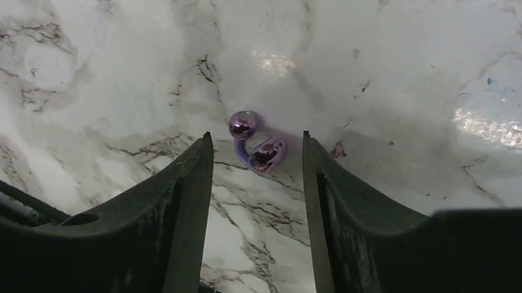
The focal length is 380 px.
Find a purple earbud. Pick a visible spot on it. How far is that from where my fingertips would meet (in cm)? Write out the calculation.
Where the fingertips would meet: pixel (256, 148), depth ≈ 14.9 cm
Purple earbud: pixel (268, 153), depth ≈ 16.3 cm
Forward = object depth - fingertip depth = 16.3 - 14.9 = 1.4 cm
Right of the fingertips ≈ 0.4 cm
Down from the fingertips ≈ 0.4 cm
Distance = sqrt(forward^2 + right^2 + down^2) = sqrt(1.4^2 + 0.4^2 + 0.4^2) = 1.5 cm
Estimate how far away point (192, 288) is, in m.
0.11
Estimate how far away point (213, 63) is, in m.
0.17
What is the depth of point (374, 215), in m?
0.07
